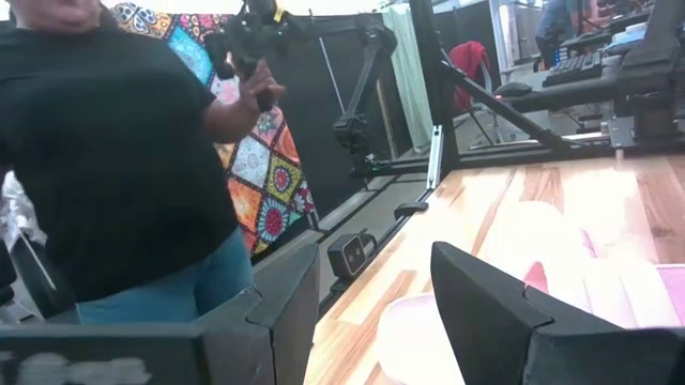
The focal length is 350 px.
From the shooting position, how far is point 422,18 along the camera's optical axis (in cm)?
72.9

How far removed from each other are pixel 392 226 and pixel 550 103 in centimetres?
75.6

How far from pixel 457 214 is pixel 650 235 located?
247mm

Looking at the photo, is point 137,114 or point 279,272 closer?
point 279,272

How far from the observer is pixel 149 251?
1.969ft

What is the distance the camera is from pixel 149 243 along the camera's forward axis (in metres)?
0.598

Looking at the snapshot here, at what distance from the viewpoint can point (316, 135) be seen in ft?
10.059

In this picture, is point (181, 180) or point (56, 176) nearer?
point (56, 176)

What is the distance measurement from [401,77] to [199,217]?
326.9 cm

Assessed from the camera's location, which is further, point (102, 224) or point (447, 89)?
point (447, 89)

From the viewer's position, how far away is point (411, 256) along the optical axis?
0.494 metres

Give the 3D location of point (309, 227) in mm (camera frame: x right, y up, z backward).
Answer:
(-290, -280, -2961)

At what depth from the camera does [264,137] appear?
102.81 inches

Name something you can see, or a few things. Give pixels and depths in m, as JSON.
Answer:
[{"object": "person", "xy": [118, 160], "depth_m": 0.550}]

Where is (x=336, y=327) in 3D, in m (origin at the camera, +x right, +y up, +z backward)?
(-0.008, -0.151, -0.392)

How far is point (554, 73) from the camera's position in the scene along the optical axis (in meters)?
1.092

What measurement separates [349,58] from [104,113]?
3.121 m

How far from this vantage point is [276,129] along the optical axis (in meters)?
2.710
